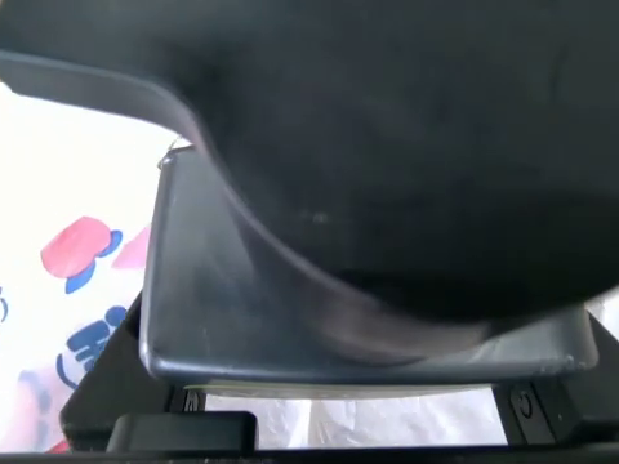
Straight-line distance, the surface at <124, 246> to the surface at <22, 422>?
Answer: 7.8 centimeters
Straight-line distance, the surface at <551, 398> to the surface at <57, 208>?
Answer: 15.3 centimeters
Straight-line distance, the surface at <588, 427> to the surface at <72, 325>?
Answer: 17.3 centimeters
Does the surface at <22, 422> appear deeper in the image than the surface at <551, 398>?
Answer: yes
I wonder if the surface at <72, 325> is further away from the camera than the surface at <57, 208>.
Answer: yes
